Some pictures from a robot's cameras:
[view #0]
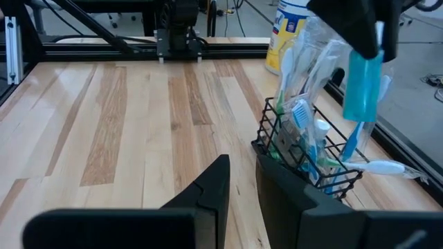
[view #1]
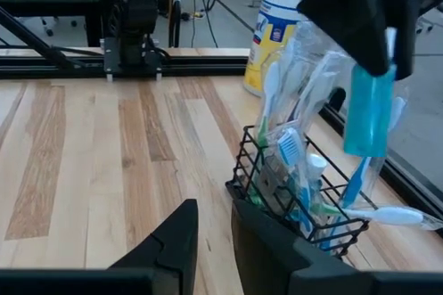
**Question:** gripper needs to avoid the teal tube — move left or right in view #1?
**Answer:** Left.

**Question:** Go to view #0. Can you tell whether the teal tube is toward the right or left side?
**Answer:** Right.

